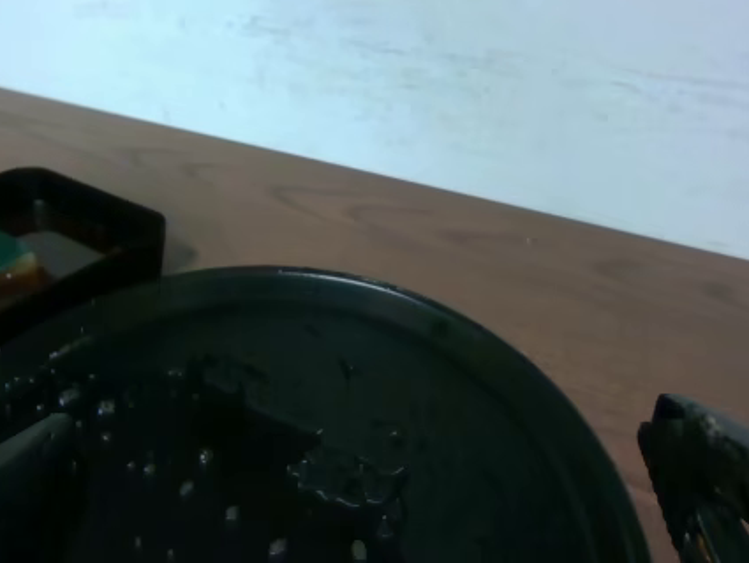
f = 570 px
The straight-line distance between the gripper tips and the tray at column 94, row 235 is 44.1 cm.
